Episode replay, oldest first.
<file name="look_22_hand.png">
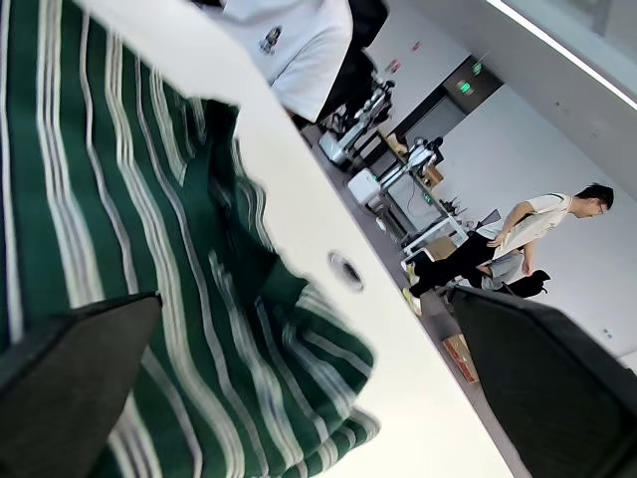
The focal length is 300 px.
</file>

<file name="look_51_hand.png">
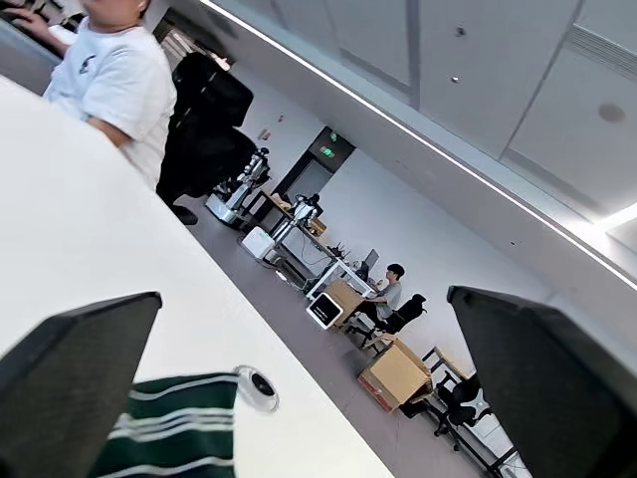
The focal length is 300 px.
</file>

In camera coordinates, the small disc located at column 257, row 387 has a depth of 328 millimeters.
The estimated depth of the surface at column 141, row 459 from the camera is 175 millimeters.
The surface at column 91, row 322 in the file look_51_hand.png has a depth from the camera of 64 millimeters.
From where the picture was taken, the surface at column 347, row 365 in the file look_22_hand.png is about 188 millimeters away.
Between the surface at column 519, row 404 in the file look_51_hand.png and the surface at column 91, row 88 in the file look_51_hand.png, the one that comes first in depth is the surface at column 519, row 404 in the file look_51_hand.png.
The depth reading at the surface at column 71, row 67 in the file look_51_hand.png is 882 millimeters.
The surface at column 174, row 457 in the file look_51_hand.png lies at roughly 191 millimeters from the camera.
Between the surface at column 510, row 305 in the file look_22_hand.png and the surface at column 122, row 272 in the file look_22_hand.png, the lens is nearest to the surface at column 510, row 305 in the file look_22_hand.png.
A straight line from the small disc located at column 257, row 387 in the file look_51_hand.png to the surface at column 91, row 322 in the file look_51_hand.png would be 292 millimeters long.
